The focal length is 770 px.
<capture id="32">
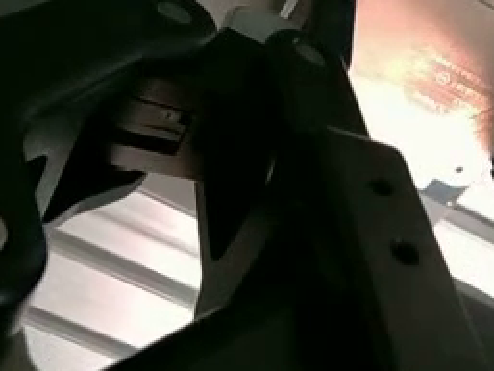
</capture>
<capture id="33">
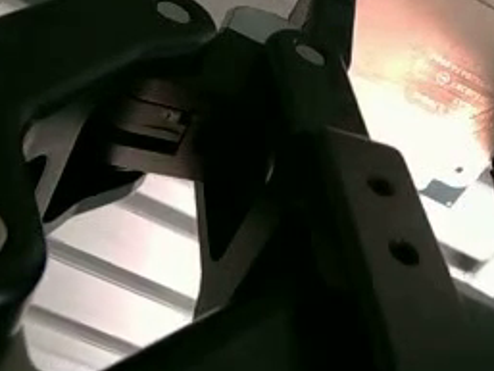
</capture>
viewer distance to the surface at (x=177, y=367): 2.7 in
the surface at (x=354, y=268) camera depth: 2.9 in
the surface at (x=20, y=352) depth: 2.9 in
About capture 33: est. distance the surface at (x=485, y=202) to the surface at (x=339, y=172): 8.1 in
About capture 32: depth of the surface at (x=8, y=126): 3.2 in
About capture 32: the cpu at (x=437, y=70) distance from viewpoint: 5.5 in
